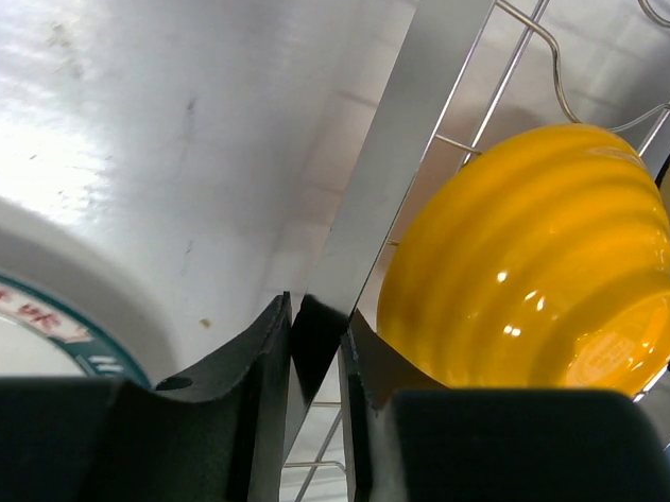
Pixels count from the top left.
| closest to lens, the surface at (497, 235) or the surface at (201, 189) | surface at (497, 235) |
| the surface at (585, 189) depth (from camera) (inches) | 5.2 |
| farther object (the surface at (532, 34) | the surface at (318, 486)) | surface at (318, 486) |
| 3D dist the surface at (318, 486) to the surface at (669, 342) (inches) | 9.4 |
